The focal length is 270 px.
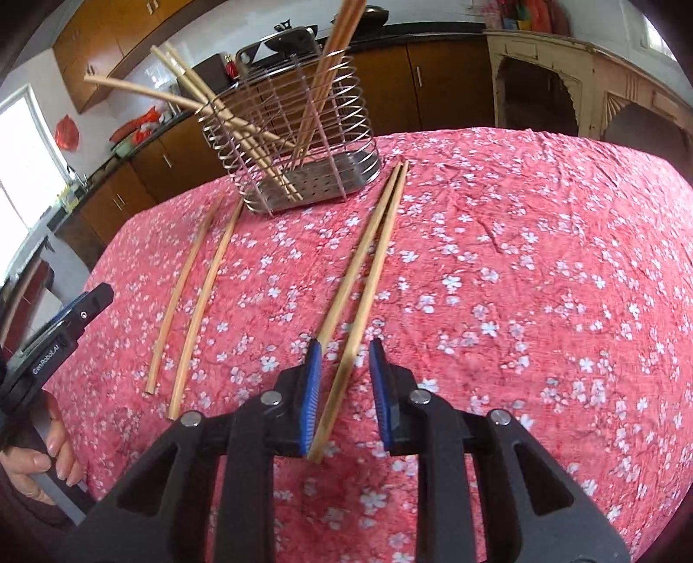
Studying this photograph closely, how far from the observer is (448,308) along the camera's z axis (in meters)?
0.140

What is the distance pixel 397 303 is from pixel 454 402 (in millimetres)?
65

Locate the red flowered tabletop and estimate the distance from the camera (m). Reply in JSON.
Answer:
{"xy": [541, 259], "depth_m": 0.140}

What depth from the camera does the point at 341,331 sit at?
0.148 m

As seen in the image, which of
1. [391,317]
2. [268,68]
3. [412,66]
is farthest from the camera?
[268,68]

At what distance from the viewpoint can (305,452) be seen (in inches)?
2.53

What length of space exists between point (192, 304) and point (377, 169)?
202mm

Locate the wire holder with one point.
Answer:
(294, 143)

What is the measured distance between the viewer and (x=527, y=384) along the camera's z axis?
0.101 m

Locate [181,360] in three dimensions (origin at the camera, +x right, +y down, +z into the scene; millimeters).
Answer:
(-116, 56, 157)

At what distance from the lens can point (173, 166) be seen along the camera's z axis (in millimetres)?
1313

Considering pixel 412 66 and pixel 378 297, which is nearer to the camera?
pixel 378 297

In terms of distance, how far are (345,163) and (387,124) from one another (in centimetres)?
113.3

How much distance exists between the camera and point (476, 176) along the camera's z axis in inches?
8.26

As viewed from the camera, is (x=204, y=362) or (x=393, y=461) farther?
(x=204, y=362)

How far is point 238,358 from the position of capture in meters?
0.154

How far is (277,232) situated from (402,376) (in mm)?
175

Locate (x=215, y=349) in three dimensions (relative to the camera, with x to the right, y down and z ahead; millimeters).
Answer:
(-89, 46, 162)

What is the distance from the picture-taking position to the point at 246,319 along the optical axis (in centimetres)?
17.2
